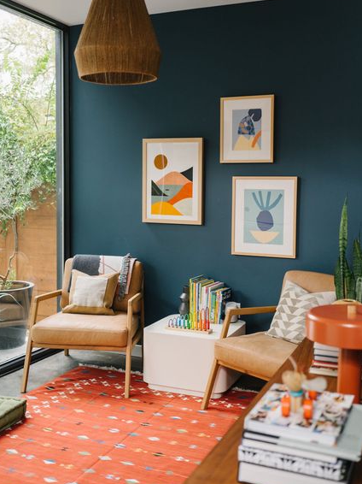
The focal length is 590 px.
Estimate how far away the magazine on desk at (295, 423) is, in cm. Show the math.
Endpoints: (253, 406), (345, 422)
True size: about 23.7 cm
Apparent size = sqrt((345 - 253)^2 + (422 - 406)^2) = 93 px
Distance from the camera = focal length * true size / apparent size = 590 * 23.7 / 93 = 150.4 cm
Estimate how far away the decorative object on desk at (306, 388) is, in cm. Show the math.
Endpoints: (290, 356), (289, 416)
True size: about 15.5 cm
Apparent size = sqrt((290 - 289)^2 + (416 - 356)^2) = 60 px
Distance from the camera = focal length * true size / apparent size = 590 * 15.5 / 60 = 152.4 cm
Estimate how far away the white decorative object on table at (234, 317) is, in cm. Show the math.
Endpoints: (232, 301), (232, 323)
True size: about 16.1 cm
Apparent size = 323 - 301 = 22 px
Distance from the camera = focal length * true size / apparent size = 590 * 16.1 / 22 = 431.8 cm
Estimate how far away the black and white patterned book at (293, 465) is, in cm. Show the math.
Endpoints: (238, 455), (348, 472)
True size: about 27.5 cm
Apparent size = sqrt((348 - 238)^2 + (472 - 455)^2) = 111 px
Distance from the camera = focal length * true size / apparent size = 590 * 27.5 / 111 = 146.2 cm
